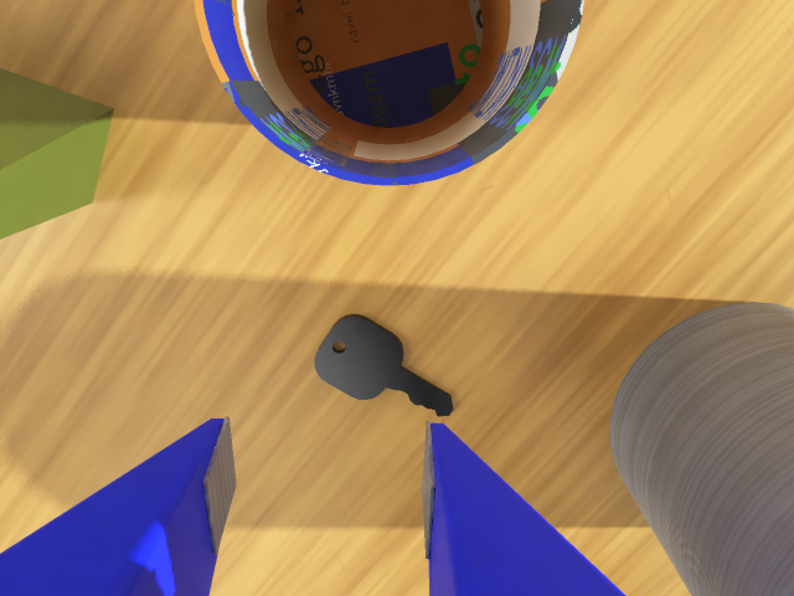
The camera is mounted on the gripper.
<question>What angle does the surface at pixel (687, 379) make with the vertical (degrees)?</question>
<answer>0</answer>
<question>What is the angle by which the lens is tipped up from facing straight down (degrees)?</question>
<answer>17</answer>
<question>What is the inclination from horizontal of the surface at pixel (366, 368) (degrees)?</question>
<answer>0</answer>
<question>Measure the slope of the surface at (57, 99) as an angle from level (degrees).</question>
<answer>78</answer>
